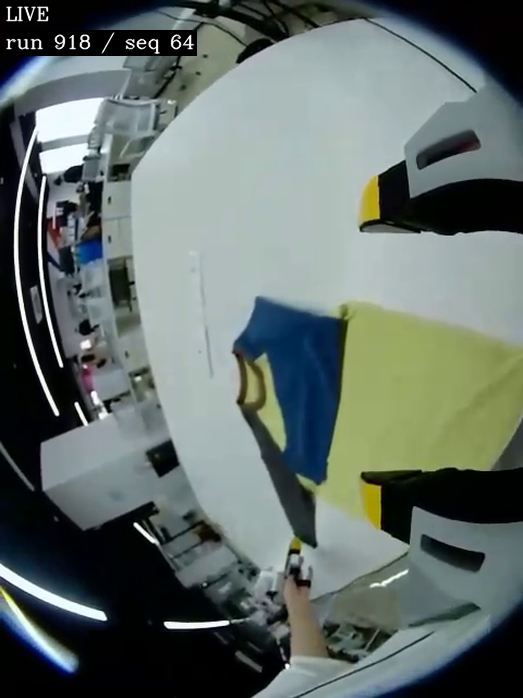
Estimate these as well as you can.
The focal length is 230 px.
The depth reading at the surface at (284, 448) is 41.5 cm.
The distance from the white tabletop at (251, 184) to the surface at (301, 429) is 39.5 cm.
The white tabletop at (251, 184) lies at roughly 28.5 cm from the camera.
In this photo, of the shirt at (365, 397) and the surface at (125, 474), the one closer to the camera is the shirt at (365, 397).
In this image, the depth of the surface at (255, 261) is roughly 33.3 cm.
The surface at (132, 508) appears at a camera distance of 244.0 cm.
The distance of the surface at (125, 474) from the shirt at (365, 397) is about 318.8 cm.
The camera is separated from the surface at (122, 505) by 231.8 cm.
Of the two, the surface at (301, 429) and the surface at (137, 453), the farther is the surface at (137, 453).
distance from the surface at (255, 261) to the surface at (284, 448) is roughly 33.7 cm
